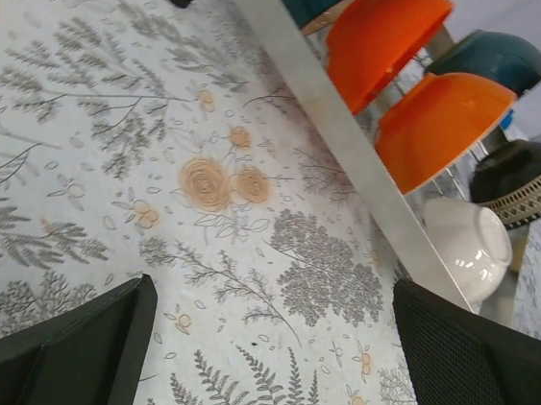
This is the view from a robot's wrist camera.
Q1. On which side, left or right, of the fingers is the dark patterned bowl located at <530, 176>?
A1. Right

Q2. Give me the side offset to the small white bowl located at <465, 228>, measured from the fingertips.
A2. Right 15.6 cm

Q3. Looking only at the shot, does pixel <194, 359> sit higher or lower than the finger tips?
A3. Lower

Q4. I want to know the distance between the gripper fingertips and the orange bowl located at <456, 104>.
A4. 21.8 cm

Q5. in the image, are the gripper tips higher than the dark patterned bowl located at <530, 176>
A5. No

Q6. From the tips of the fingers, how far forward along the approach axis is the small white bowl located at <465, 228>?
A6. 13.6 cm

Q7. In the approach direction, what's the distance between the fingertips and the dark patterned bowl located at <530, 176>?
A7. 20.9 cm

